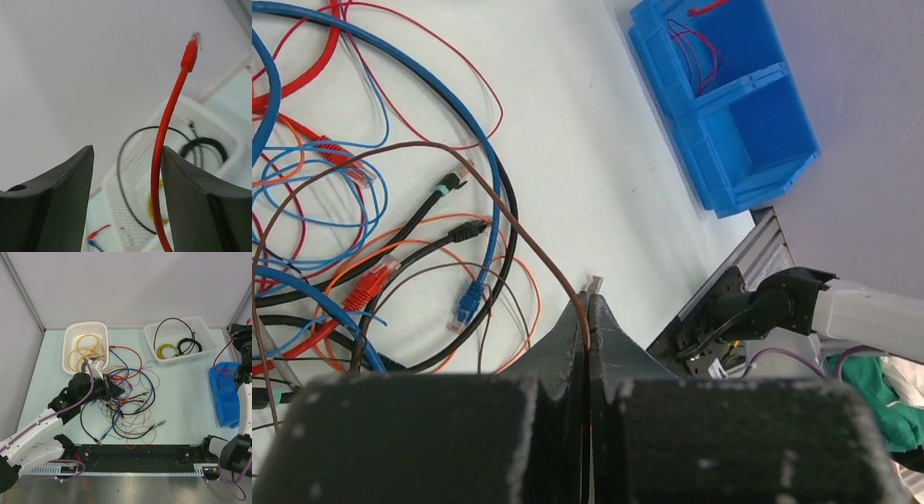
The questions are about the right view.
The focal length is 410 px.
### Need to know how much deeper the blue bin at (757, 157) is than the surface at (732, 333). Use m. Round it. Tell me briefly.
0.21 m behind.

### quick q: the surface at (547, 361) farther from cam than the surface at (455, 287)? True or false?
false

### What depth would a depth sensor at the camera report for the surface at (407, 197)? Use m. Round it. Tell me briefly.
About 0.32 m.

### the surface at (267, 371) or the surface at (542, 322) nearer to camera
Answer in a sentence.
The surface at (267, 371) sits closer.

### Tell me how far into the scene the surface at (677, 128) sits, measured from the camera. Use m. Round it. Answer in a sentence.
It's roughly 0.57 m from the lens.

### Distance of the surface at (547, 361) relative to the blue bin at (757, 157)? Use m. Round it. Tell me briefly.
Around 0.74 m, point to point.

